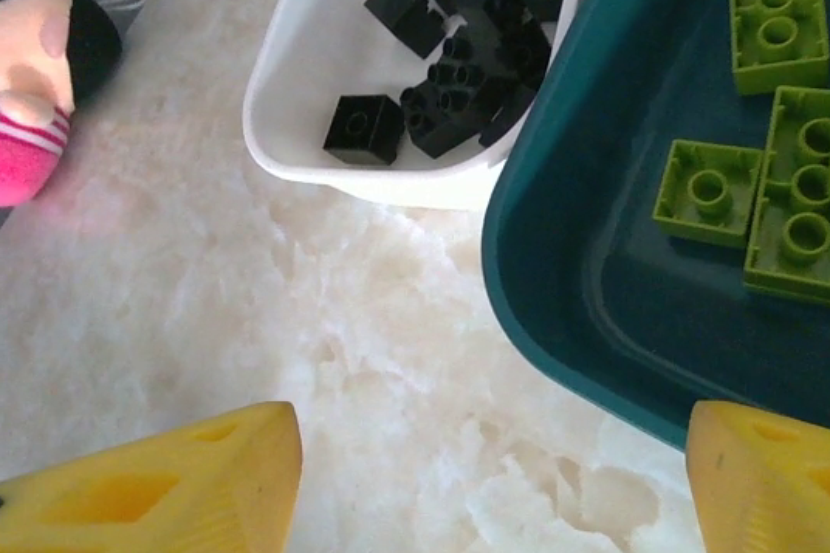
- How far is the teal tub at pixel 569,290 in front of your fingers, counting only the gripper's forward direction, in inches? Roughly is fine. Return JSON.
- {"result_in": 5}
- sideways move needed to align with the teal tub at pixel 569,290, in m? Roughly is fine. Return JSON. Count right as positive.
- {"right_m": 0.03}
